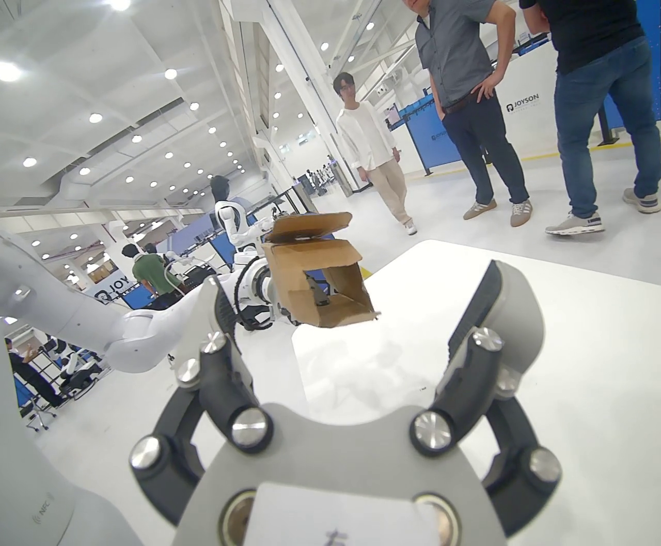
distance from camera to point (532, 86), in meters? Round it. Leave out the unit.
2.47
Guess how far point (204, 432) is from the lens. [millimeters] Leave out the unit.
1484
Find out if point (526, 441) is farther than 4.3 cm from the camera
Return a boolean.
True
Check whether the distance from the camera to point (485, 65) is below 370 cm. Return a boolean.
True
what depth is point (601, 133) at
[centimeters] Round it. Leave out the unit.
230
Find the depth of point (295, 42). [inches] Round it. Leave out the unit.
146
